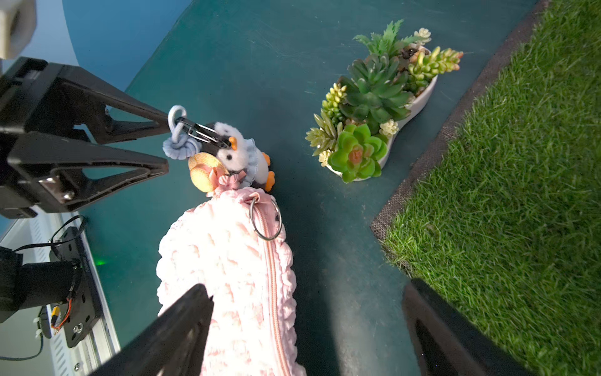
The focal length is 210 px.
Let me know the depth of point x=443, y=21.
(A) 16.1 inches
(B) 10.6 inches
B
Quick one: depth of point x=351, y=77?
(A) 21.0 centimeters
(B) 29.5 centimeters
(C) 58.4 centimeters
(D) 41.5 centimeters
B
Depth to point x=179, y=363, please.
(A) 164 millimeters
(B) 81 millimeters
B
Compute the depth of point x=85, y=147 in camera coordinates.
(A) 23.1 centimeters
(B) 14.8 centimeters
B
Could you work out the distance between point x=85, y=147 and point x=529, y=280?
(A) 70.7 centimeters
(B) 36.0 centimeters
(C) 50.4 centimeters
B
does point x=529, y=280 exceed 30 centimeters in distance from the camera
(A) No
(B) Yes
A
